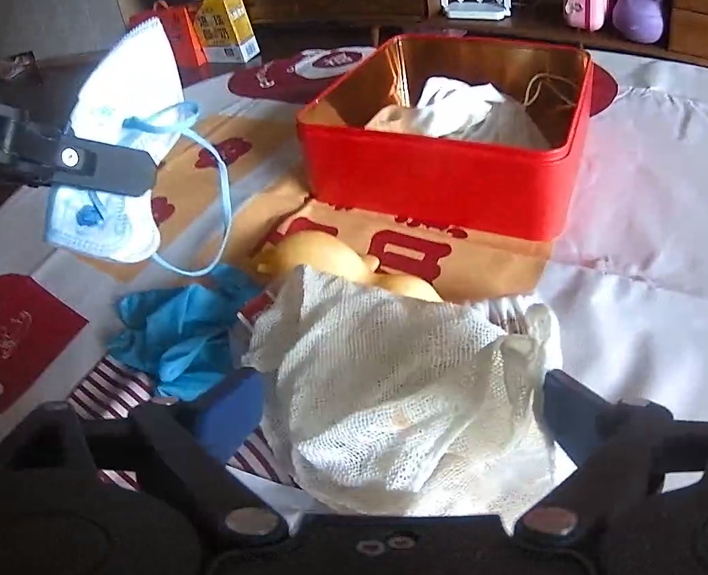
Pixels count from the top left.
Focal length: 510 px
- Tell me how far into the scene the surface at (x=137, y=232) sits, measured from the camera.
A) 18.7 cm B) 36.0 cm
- A
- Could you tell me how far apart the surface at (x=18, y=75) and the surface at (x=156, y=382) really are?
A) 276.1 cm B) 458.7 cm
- B
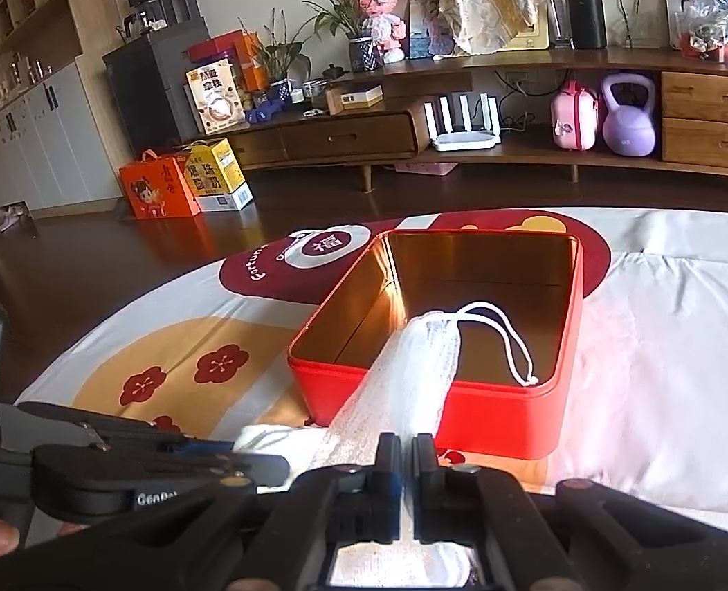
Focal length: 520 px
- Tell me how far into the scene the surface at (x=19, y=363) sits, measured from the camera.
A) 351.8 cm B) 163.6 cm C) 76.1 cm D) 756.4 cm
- B
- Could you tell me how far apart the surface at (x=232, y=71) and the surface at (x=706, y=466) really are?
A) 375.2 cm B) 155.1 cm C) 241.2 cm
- C
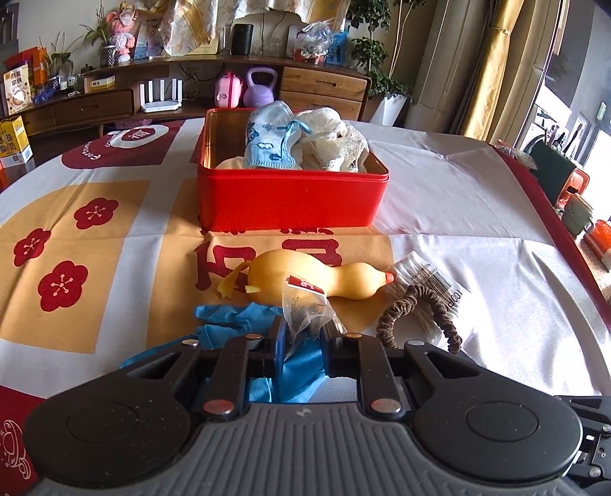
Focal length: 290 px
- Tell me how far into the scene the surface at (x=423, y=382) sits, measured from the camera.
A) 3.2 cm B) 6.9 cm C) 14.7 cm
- B
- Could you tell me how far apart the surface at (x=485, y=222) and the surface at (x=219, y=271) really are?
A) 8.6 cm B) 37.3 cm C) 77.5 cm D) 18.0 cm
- B
